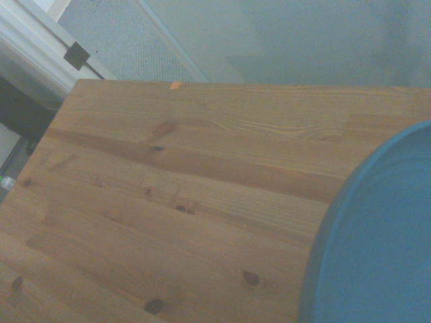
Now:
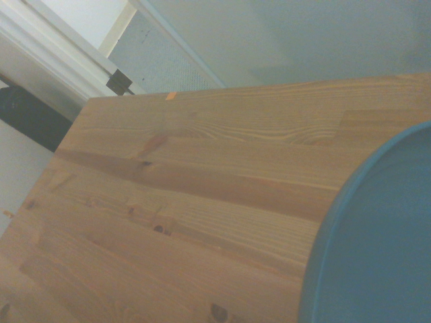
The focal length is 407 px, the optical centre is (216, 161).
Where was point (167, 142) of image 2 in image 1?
[177, 129]
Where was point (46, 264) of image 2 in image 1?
[58, 239]
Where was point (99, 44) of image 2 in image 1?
[47, 9]
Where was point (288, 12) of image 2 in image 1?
[273, 9]
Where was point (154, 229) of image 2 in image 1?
[176, 208]
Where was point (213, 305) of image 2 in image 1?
[244, 271]
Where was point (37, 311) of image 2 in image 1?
[56, 283]
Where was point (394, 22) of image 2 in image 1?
[367, 27]
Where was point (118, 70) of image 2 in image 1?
[76, 42]
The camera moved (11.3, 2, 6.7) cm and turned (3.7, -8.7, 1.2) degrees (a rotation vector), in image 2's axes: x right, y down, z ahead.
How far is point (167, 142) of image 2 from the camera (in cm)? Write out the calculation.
In image 1: (177, 129)
Lens distortion: small
With the camera's turn undone = (177, 129) rotated by (-3.7, 8.7, -1.2) degrees = (239, 156)
Shift in x = 239 - 167 = 72 px
Pixels from centre = 239 - 216 = 23 px
Depth = (focal length * move right - pixels from centre * move ahead) / shift = (407 * 11.3 - 23 * 6.7) / 72 = (4599.1 - 154.1) / 72 = 4445 / 72 = 61.7 cm
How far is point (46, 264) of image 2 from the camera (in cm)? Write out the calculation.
In image 1: (58, 239)
Lens distortion: small
With the camera's turn undone = (58, 239) rotated by (-3.7, 8.7, -1.2) degrees = (126, 265)
Shift in x = 126 - 46 = 80 px
Pixels from centre = 126 - 216 = -90 px
Depth = (focal length * move right - pixels from centre * move ahead) / shift = (407 * 11.3 - (-90) * 6.7) / 80 = (4599.1 - (-603)) / 80 = 5202.1 / 80 = 65.0 cm
